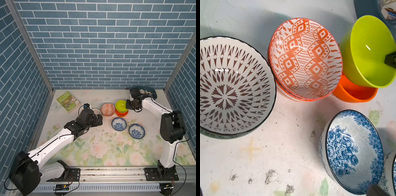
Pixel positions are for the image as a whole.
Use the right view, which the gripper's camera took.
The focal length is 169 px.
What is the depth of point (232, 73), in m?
0.242
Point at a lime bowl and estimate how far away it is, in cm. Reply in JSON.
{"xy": [367, 53], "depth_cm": 31.4}
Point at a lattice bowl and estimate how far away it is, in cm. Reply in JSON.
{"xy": [223, 85], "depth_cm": 23.7}
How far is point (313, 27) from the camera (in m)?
0.265
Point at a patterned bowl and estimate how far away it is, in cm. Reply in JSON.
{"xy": [304, 59], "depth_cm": 29.5}
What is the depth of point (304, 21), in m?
0.258
